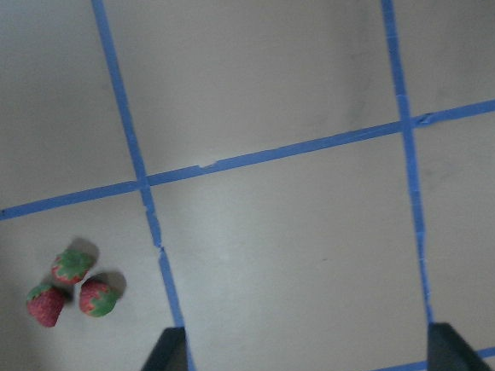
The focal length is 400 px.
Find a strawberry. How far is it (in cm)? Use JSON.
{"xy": [44, 299], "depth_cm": 36.0}
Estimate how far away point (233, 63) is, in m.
0.347
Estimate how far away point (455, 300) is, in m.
0.386
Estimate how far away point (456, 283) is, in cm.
38.3
